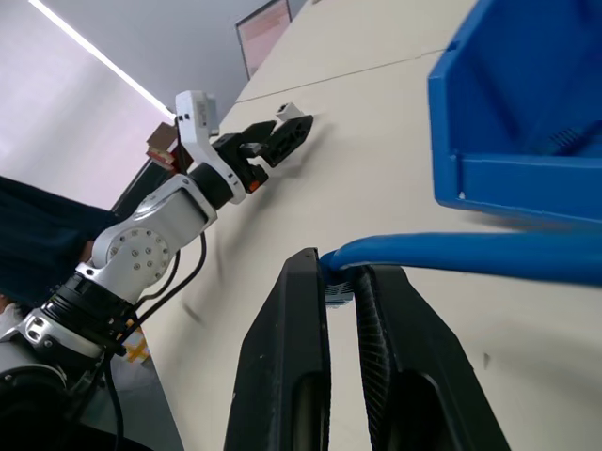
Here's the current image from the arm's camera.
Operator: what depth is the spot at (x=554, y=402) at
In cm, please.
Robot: Estimated at 14.3 cm.
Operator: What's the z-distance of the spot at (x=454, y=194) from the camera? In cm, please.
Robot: The spot at (x=454, y=194) sits about 17.3 cm away.
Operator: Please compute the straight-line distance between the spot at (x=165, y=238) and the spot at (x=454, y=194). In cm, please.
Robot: 25.5 cm or so.
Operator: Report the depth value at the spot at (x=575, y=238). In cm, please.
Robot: It's about 4.7 cm away.
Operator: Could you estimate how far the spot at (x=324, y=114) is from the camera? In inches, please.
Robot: Depth: 16.3 in.
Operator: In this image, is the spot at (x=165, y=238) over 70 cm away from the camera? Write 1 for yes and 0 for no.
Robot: 0
